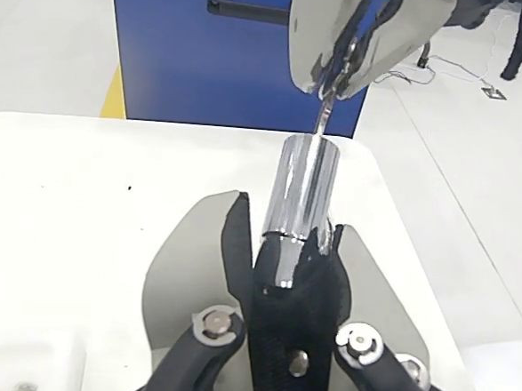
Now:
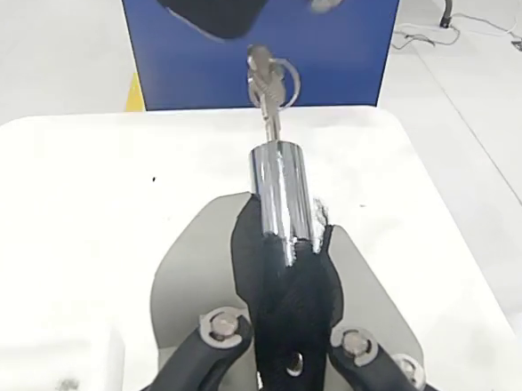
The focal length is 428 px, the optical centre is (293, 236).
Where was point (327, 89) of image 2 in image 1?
[307, 116]
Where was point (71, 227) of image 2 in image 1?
[40, 227]
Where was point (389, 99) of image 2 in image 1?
[364, 131]
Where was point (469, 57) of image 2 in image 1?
[442, 98]
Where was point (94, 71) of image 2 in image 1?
[73, 69]
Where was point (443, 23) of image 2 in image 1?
[420, 63]
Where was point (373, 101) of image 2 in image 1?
[350, 133]
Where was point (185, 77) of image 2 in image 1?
[169, 90]
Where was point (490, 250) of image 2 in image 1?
[448, 284]
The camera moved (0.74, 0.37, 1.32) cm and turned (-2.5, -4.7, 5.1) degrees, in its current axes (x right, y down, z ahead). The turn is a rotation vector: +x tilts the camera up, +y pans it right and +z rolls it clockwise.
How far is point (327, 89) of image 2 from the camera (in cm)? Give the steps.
Same point in image 1: (307, 116)
Lens distortion: small
Without the rotation = (307, 116) rotated by (2.5, 4.7, -5.1) degrees = (331, 93)
Shift in x = 331 - 327 = 4 px, too small to triangulate
Estimated depth ≈ 71.1 cm
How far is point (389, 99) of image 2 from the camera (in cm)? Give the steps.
Same point in image 1: (364, 131)
Lens distortion: small
Without the rotation = (364, 131) rotated by (2.5, 4.7, -5.1) degrees = (391, 101)
Shift in x = 391 - 389 = 2 px, too small to triangulate
Estimated depth ≈ 191.4 cm
